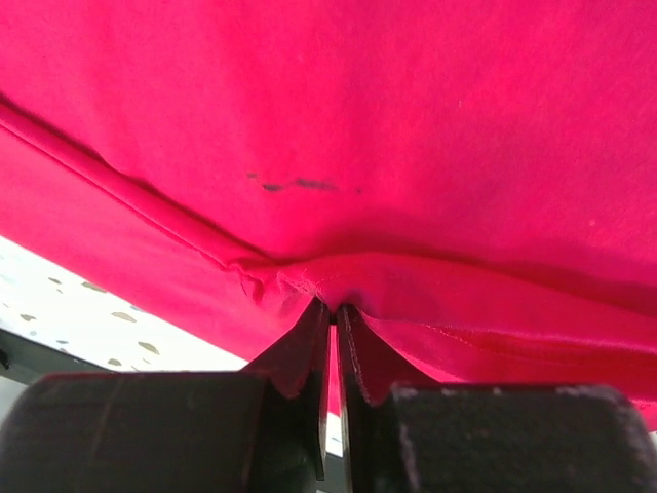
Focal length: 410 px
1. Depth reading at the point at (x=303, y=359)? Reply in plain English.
The z-distance from the camera to the point at (x=303, y=359) is 3.3 inches.
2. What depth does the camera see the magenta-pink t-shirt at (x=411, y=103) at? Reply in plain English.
The range from the camera to the magenta-pink t-shirt at (x=411, y=103) is 4.6 inches.
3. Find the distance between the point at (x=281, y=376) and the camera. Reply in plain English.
The point at (x=281, y=376) lies at roughly 2.9 inches from the camera.
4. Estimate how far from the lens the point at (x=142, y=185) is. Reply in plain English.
The depth at the point at (x=142, y=185) is 6.7 inches.
